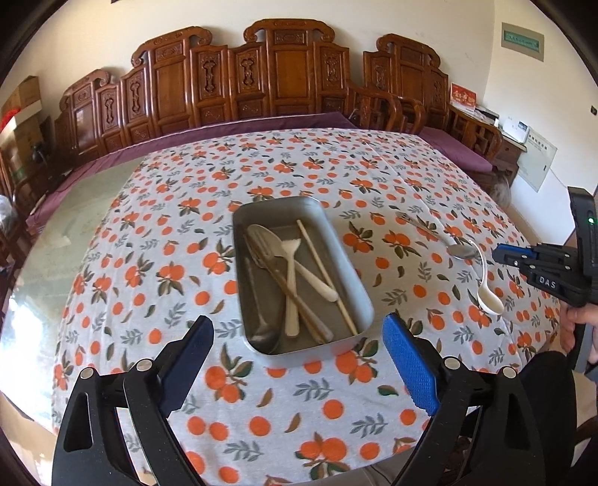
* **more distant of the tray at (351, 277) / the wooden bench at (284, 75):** wooden bench
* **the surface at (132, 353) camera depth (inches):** 8.2
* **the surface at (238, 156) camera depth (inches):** 20.9
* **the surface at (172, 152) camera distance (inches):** 22.8
